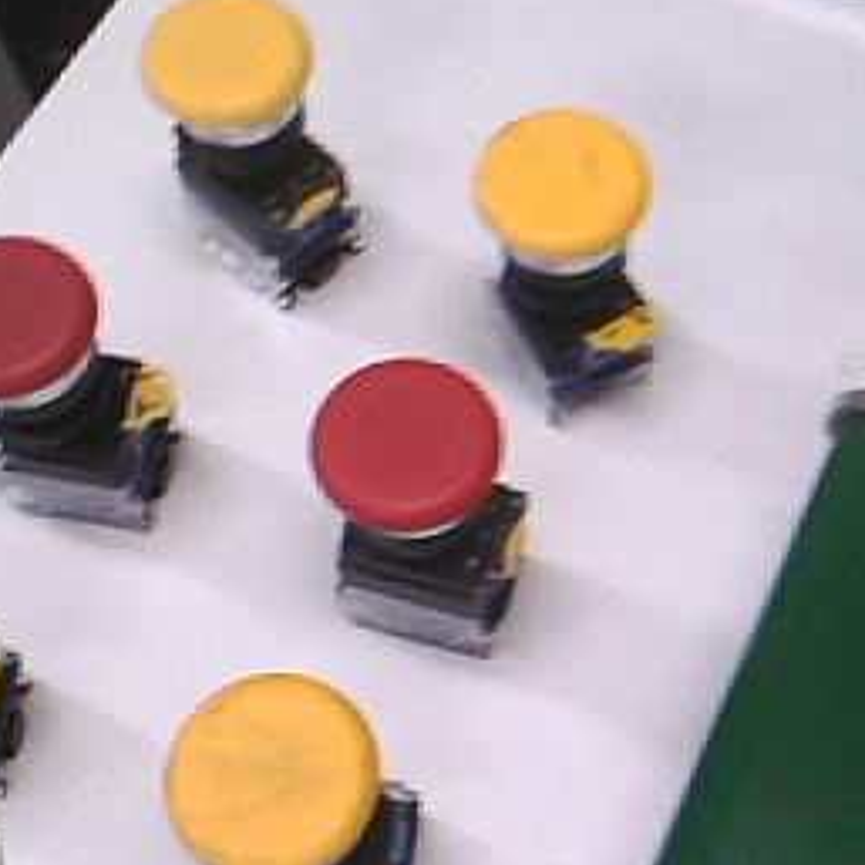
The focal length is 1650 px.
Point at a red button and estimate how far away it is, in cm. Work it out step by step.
Position in the image: (405, 439)
Opposite edges: (311, 445), (499, 445)
Span in pixels = 499 − 311 = 188 px
Real span ≈ 3.6 cm
Depth = focal length × real span / span in pixels = 1650 × 3.6 / 188 = 31.6 cm
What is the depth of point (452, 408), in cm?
32.2
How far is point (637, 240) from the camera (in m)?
0.428
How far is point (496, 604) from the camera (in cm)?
36.4
